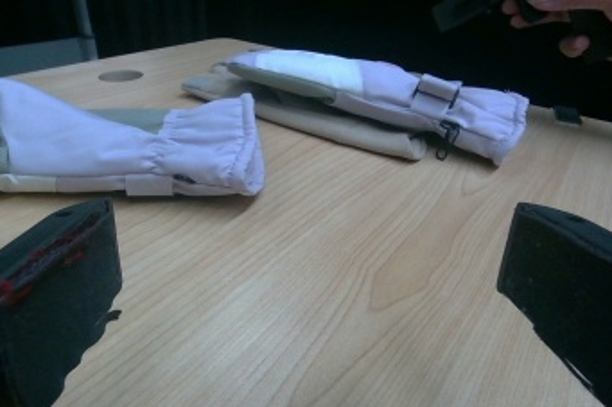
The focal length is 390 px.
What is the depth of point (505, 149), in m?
0.270
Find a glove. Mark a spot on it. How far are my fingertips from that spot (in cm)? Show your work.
Where the fingertips would meet: pixel (306, 226), depth ≈ 11.4 cm
Glove: pixel (424, 104), depth ≈ 28.9 cm
Ahead = object depth − fingertip depth = 28.9 − 11.4 = 17.5 cm
Right of the fingertips ≈ 10.3 cm
Down from the fingertips ≈ -7.9 cm
Straight-line distance = √(ahead² + right² + down²) = √(17.5² + 10.3² + (-7.9)²) = 21.8 cm
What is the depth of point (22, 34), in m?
0.971
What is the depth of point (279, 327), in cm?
16.1
